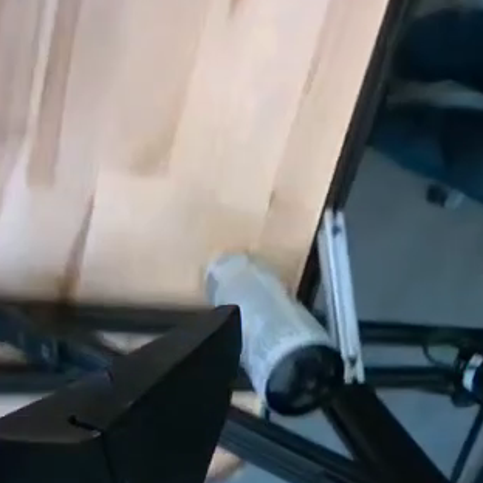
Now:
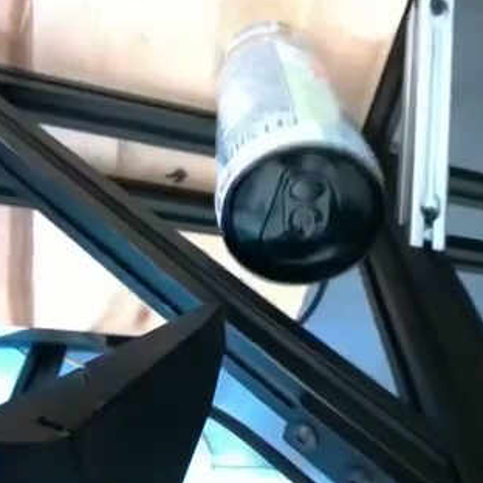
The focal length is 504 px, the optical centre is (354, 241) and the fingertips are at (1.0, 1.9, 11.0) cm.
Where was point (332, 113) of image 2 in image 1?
[308, 318]
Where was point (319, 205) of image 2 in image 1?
[311, 372]
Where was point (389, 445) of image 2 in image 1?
out of view
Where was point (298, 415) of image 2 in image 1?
out of view
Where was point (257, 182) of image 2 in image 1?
[281, 367]
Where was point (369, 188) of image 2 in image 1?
[334, 359]
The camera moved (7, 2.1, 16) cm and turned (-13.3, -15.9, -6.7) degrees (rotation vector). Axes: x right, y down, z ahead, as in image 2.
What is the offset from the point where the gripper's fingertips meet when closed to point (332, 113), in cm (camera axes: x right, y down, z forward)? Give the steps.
In image 1: (308, 318)
Lens distortion: small
Without the rotation = (308, 318) rotated by (13.3, 15.9, 6.7) degrees = (447, 202)
Shift in x = 447 - 332 = 115 px
Pixels from centre = 447 - 354 = 93 px
Depth = (focal length * move right - pixels from centre * move ahead) / shift = (504 * 7 - 93 * 16) / 115 = (3528 - 1488) / 115 = 2040 / 115 = 17.7 cm
Right of the camera = (x - centre x) * depth / focal length = (332 - 354) * 17.7 / 504 = -0.8 cm
Down from the camera = (y - centre y) * depth / focal length = (113 - 241) * 17.7 / 504 = -4.5 cm
From the fingertips = (right, down, depth) - fingertips = (-0.8, -4.5, 17.7) - (1.0, 1.9, 11.0) = (-1.8, -6.4, 6.7) cm
Between the fingers? no
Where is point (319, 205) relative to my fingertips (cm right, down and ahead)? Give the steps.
In image 1: (311, 372)
Lens distortion: small
Without the rotation = (311, 372) rotated by (13.3, 15.9, 6.7) degrees = (444, 255)
Shift in x = 444 - 319 = 125 px
Pixels from centre = 444 - 354 = 90 px
Depth = (focal length * move right - pixels from centre * move ahead) / shift = (504 * 7 - 90 * 16) / 125 = (3528 - 1440) / 125 = 2088 / 125 = 16.7 cm
Right of the camera = (x - centre x) * depth / focal length = (319 - 354) * 16.7 / 504 = -1.2 cm
Down from the camera = (y - centre y) * depth / focal length = (205 - 241) * 16.7 / 504 = -1.2 cm
From the fingertips = (right, down, depth) - fingertips = (-1.2, -1.2, 16.7) - (1.0, 1.9, 11.0) = (-2.2, -3.1, 5.7) cm
Between the fingers? no
